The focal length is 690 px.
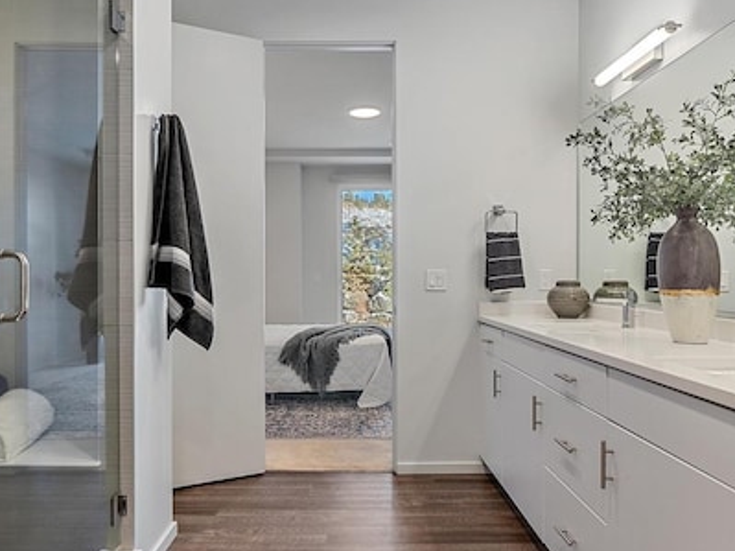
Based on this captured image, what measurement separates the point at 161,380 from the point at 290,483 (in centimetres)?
113

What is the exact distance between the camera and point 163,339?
2675 mm

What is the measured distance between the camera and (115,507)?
7.34 feet

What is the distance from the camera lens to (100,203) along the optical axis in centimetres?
220

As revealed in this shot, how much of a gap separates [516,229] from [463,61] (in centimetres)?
95

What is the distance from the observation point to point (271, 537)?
279 centimetres

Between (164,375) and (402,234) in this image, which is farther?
(402,234)

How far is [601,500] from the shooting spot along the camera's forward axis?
1.94 metres

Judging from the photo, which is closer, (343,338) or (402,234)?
(402,234)

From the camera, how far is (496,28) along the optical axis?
375 cm

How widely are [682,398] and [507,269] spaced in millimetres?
2147

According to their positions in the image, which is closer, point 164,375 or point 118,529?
point 118,529

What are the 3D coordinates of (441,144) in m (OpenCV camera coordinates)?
(0.40, -0.71, 3.74)

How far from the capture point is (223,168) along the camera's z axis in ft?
11.7

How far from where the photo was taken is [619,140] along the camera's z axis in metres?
3.28

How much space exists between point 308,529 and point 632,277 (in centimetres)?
182

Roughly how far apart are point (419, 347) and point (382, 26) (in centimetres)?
174

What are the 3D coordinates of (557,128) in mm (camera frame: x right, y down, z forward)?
(1034, -804, 3785)

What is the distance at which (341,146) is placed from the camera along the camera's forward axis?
25.0 feet

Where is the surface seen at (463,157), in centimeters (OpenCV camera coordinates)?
(52, -64, 375)

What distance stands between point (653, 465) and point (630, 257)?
1.71 meters

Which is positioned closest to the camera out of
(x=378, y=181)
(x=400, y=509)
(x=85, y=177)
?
(x=85, y=177)

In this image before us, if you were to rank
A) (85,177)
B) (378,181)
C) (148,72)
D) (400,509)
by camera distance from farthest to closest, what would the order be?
(378,181) → (400,509) → (148,72) → (85,177)
